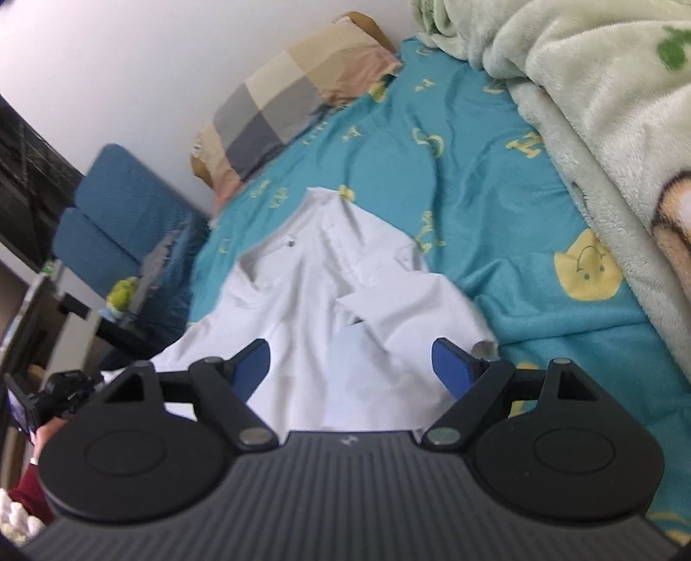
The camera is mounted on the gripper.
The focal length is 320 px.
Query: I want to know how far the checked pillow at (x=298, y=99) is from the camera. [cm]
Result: Its depth is about 85.6 cm.
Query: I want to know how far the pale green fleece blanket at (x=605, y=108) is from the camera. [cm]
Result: Its depth is about 13.7 cm.
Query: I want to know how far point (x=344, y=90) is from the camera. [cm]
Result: Its depth is about 80.4 cm.
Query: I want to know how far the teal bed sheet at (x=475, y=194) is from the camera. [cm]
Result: Its depth is about 35.4 cm.
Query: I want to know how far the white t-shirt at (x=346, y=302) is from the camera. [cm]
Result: Its depth is about 29.7 cm.
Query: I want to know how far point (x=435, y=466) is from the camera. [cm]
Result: Its depth is about 4.7 cm.
